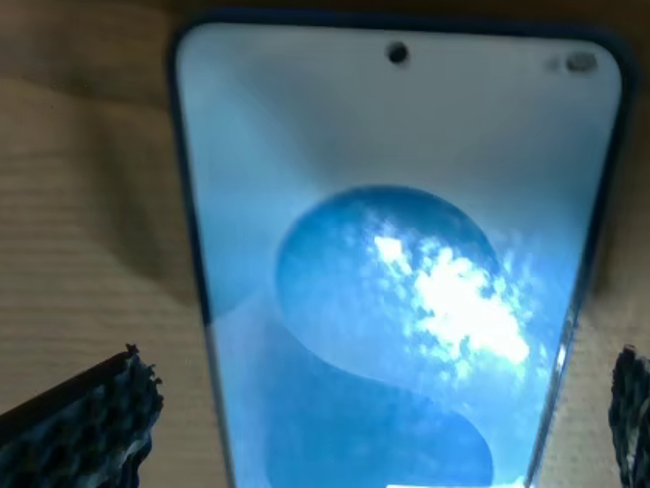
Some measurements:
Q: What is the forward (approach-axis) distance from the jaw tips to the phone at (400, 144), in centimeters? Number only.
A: 1.2
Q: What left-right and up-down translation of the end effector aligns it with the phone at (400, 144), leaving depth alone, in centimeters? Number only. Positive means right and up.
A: (+0.3, +4.4)
